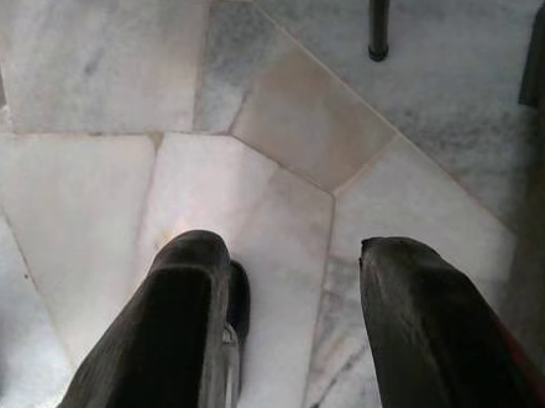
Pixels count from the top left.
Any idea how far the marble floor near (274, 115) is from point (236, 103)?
5.2 centimetres.

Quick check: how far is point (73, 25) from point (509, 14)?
56.1 centimetres.

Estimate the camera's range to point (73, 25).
62.8 centimetres.

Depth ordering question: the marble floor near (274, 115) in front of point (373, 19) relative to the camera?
No.

